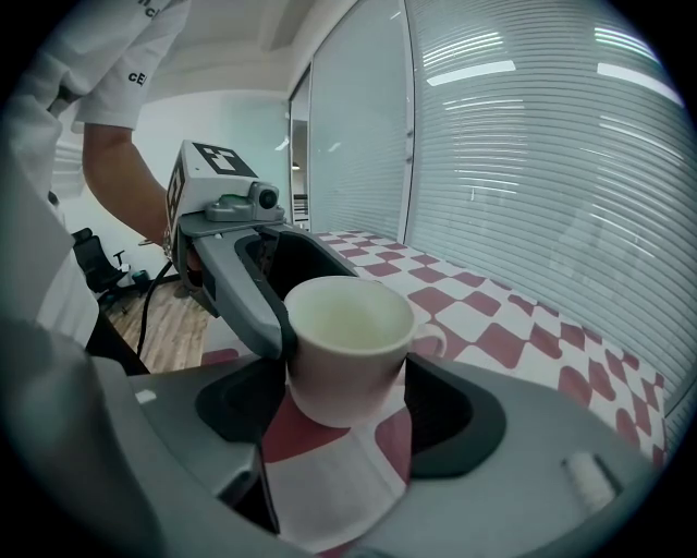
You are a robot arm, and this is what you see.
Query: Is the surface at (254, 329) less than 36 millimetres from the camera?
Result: no
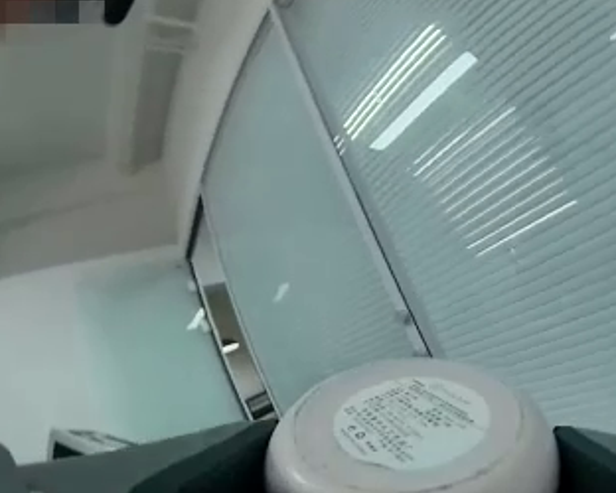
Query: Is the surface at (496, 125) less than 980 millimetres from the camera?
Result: yes
